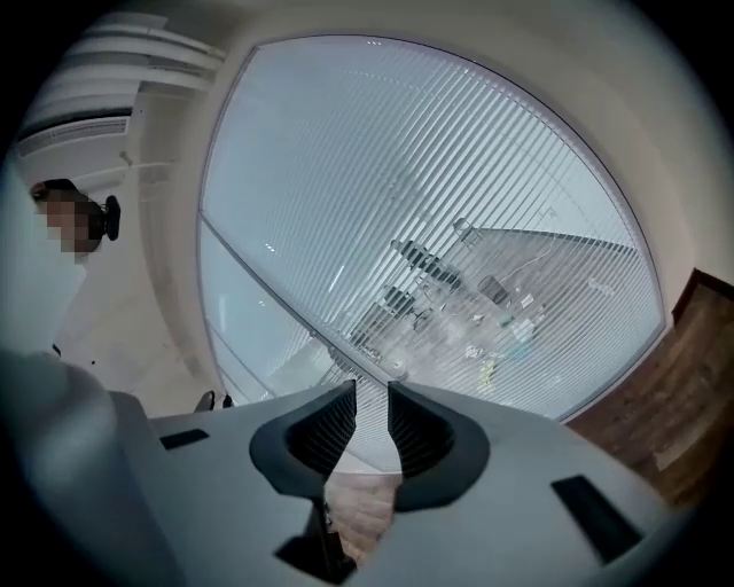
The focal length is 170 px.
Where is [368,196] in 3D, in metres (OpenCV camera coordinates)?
(-0.003, -0.258, 0.436)

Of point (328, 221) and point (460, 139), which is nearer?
point (460, 139)

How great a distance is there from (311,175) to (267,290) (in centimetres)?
49.9

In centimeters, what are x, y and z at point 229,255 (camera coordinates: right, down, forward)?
(-73.3, -19.1, 75.5)

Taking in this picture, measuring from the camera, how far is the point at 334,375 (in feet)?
2.384

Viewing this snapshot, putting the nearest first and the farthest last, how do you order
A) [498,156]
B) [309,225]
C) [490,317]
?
[498,156], [490,317], [309,225]

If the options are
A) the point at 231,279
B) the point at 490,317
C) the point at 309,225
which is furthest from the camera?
the point at 231,279

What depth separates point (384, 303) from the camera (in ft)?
1.725

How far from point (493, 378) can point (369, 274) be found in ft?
1.749

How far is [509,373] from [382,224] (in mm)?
610

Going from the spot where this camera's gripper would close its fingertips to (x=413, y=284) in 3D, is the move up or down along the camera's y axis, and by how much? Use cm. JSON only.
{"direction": "up", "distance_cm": 7.1}

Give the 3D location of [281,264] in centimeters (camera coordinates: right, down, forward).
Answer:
(-34.3, -10.6, 62.8)

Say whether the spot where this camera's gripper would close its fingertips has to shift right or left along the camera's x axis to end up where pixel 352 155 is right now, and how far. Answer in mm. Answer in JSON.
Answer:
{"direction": "left", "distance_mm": 41}

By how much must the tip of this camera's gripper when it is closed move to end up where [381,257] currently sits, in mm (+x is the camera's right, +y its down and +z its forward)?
(40, -150, 377)

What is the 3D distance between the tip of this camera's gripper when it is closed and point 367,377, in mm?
611

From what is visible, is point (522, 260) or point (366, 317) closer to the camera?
point (522, 260)

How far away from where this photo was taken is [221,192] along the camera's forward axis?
644 millimetres

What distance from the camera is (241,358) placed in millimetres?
1165

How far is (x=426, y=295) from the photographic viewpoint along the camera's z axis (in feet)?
1.538

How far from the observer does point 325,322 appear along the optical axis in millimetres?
642

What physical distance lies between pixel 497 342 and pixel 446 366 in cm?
17.6

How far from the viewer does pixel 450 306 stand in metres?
0.451

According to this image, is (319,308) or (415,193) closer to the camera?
(415,193)

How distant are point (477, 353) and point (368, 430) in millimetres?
754

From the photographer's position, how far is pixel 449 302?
449 millimetres

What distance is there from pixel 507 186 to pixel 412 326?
452 millimetres

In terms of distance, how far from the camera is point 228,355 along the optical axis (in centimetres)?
131.8
